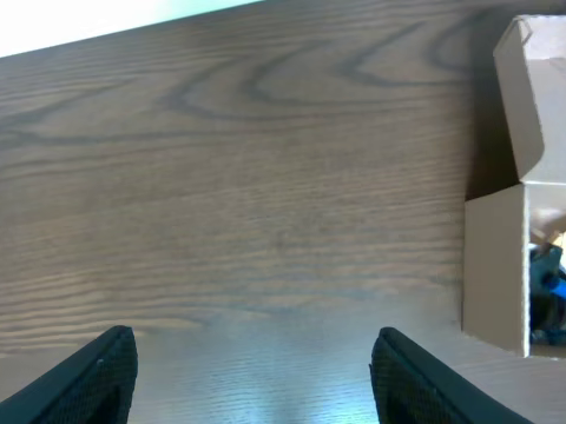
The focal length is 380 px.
Can you tell if your hand is to the right of the lid at <560, 52>? Answer yes or no.

No

Name the horizontal side of the blue pen at <560, 287>, as seen in the picture, where the gripper is.

left

Taking the blue pen at <560, 287> as the starting point, is the lid at <560, 52> up or down in the frame?

up

